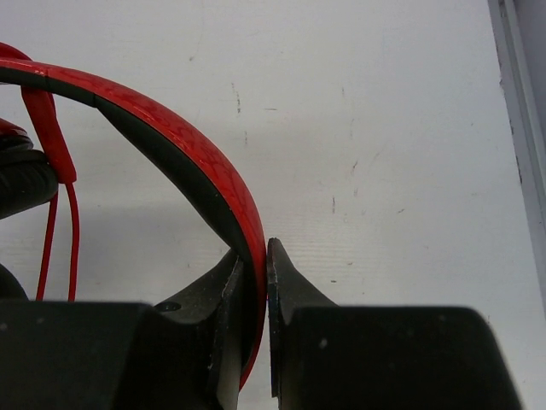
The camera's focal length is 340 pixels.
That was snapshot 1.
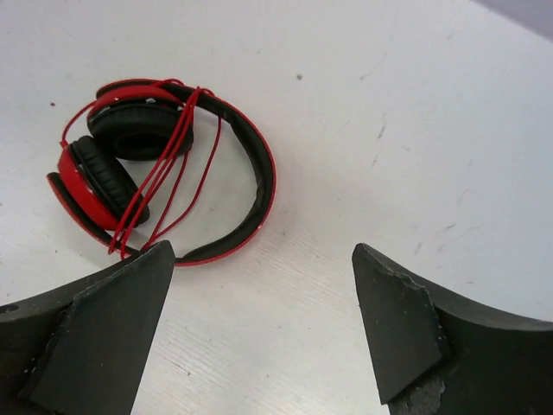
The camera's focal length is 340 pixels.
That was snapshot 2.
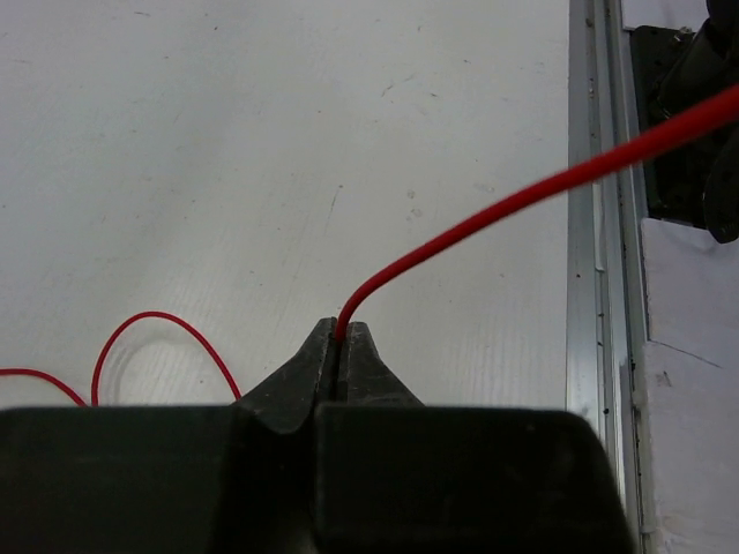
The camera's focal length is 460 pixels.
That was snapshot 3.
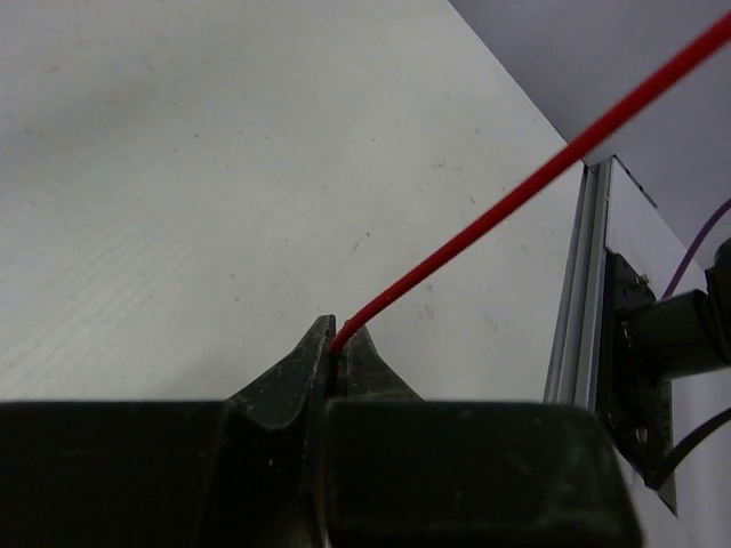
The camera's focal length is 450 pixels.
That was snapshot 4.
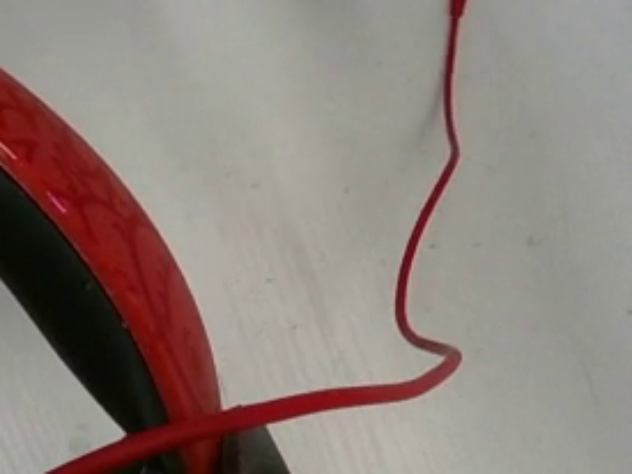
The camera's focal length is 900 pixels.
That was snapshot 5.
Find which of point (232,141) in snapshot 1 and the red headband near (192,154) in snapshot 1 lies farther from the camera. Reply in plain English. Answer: Of point (232,141) in snapshot 1 and the red headband near (192,154) in snapshot 1, the more remote from the camera is point (232,141) in snapshot 1.
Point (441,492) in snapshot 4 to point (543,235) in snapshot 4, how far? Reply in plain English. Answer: The distance separating point (441,492) in snapshot 4 and point (543,235) in snapshot 4 is roughly 0.375 m.
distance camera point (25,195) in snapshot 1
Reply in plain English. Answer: The distance between the camera and point (25,195) in snapshot 1 comes out to 0.125 m.
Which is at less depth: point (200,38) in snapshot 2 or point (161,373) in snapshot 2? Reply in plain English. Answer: In the depth comparison of point (200,38) in snapshot 2 and point (161,373) in snapshot 2, the closer one is point (161,373) in snapshot 2.
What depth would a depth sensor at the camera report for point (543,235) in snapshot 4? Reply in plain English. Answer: Point (543,235) in snapshot 4 lies at roughly 0.371 m from the camera.
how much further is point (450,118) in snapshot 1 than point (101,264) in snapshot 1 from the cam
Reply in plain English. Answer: The distance from the camera to point (450,118) in snapshot 1 exceeds that to point (101,264) in snapshot 1 by 0.049 m.
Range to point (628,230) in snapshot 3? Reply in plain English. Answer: Point (628,230) in snapshot 3 lies at roughly 0.303 m from the camera.
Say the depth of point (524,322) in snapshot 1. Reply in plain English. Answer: Seen from the camera, point (524,322) in snapshot 1 lies at a depth of 0.293 m.
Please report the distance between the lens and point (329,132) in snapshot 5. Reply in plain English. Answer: Point (329,132) in snapshot 5 has a depth from the camera of 0.338 m.
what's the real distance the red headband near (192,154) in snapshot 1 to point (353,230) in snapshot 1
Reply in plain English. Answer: Measured in 3D, the distance from the red headband near (192,154) in snapshot 1 to point (353,230) in snapshot 1 is 0.227 m.
